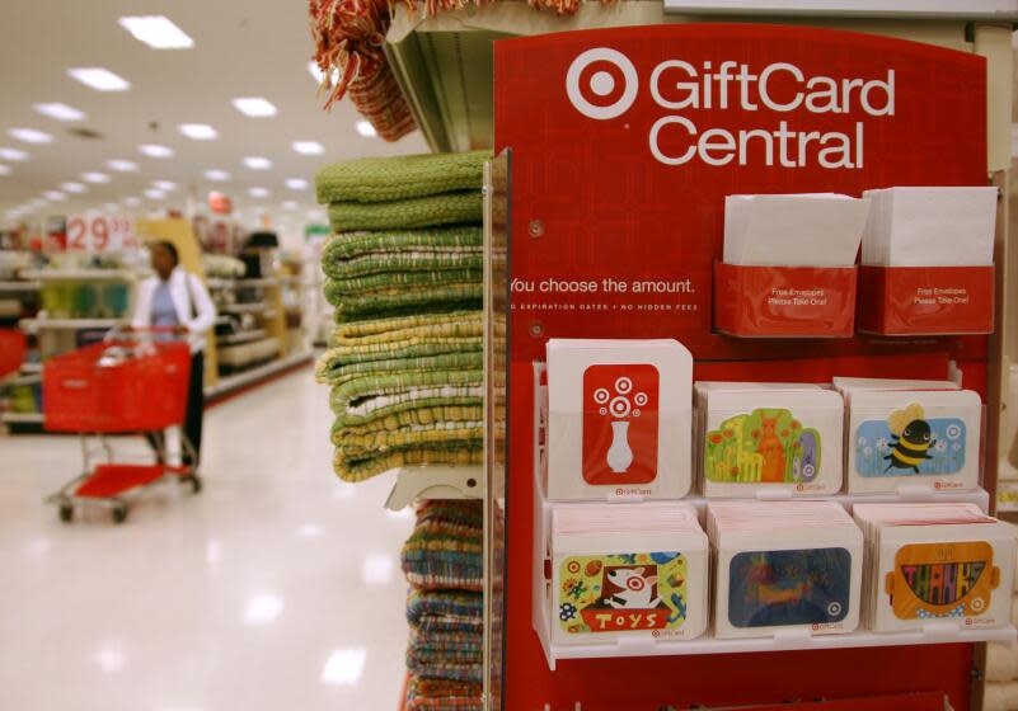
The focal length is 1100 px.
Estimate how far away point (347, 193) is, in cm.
101.7
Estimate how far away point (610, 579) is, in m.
0.807
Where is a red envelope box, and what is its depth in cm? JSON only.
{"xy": [784, 301], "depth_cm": 84.7}
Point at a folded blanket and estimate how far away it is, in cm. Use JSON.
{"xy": [400, 177], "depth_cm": 100.4}
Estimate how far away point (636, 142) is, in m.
0.888
